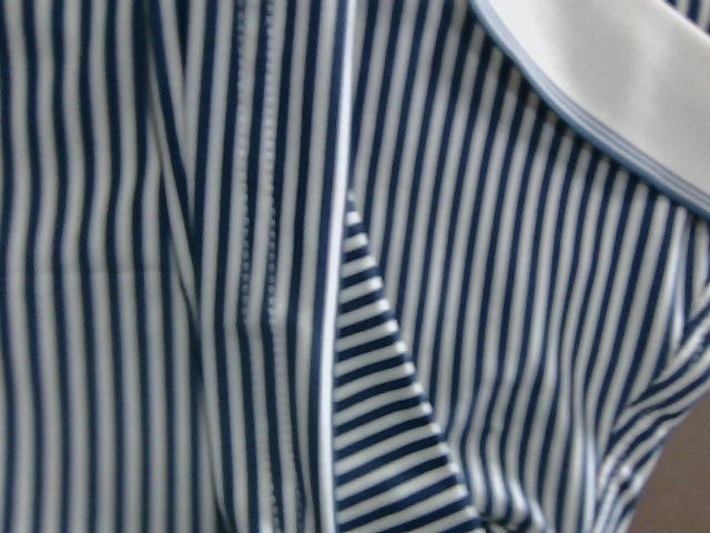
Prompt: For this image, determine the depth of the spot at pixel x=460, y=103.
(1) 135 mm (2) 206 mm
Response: 1

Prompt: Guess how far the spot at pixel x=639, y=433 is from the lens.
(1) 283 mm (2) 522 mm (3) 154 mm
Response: 3

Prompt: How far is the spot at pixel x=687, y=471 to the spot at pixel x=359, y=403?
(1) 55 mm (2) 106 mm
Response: 2

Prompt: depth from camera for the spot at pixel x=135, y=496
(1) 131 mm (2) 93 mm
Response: 1

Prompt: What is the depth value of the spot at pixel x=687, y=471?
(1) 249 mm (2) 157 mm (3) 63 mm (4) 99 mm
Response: 2

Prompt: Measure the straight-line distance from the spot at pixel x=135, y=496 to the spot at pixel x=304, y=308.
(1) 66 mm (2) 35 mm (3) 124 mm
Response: 1

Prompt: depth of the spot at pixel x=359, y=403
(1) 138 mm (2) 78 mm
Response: 1

